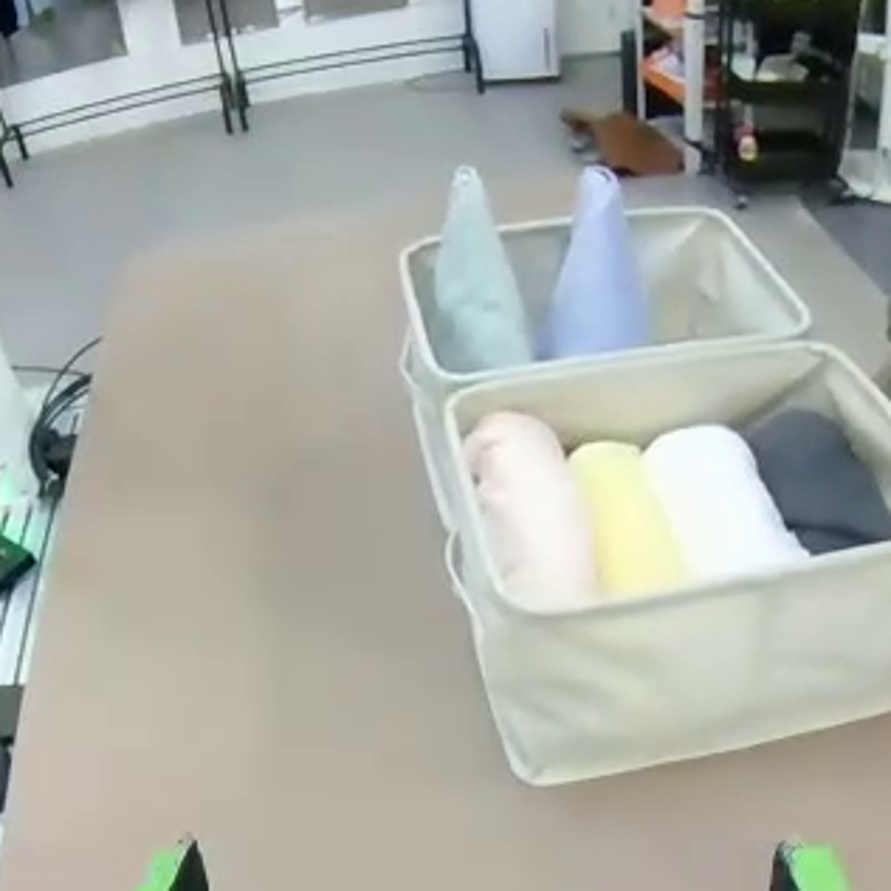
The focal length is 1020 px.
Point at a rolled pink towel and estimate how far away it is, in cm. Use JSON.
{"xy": [525, 506], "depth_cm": 61.8}
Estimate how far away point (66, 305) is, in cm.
301.4
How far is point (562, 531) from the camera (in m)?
0.610
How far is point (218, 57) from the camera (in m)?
3.918
